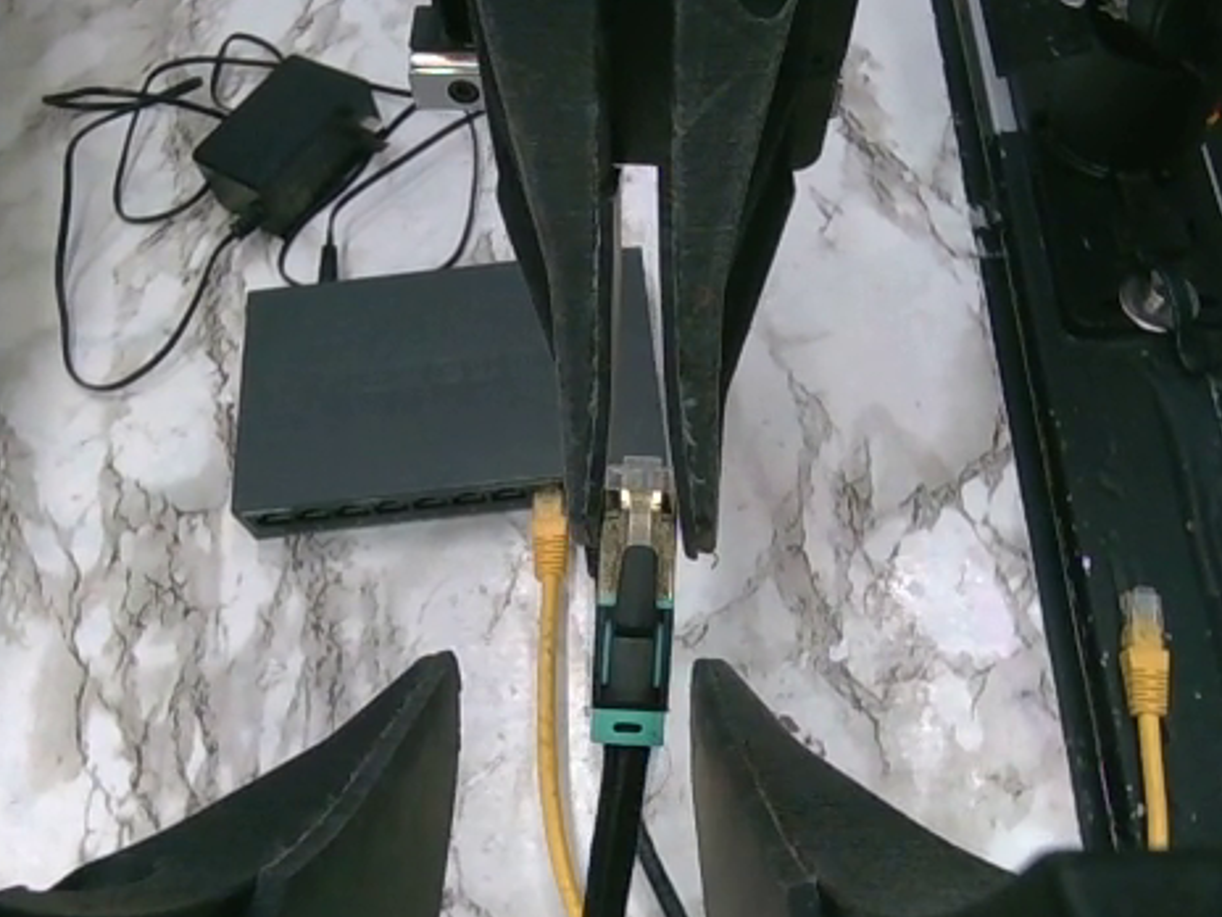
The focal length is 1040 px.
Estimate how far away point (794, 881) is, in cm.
7.3
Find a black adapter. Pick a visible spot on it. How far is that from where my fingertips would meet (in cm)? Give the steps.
Where the fingertips would meet: at (572, 684), depth: about 14.9 cm
Black adapter: at (291, 146), depth: about 43.2 cm
Ahead = object depth - fingertip depth = 43.2 - 14.9 = 28.3 cm
Right of the fingertips: about -13.2 cm
Down from the fingertips: about -19.0 cm
Distance = sqrt(ahead^2 + right^2 + down^2) = sqrt(28.3^2 + (-13.2)^2 + (-19.0)^2) = 36.6 cm
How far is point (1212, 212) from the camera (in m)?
0.420
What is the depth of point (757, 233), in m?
0.181
